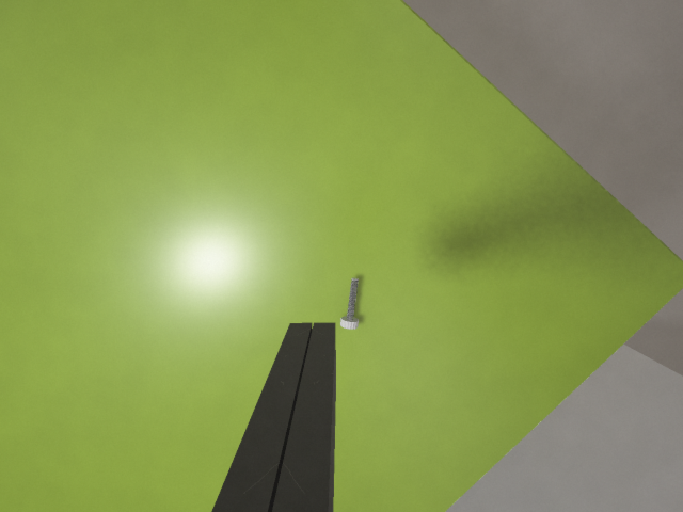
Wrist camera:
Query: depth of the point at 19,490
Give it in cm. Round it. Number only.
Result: 28
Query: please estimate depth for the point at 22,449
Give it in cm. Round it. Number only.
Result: 28
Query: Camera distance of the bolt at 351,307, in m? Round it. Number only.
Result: 0.24
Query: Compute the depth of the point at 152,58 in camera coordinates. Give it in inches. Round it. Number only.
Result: 9
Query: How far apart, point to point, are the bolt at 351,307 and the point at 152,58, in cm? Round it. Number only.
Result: 21
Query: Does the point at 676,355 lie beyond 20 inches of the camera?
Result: Yes
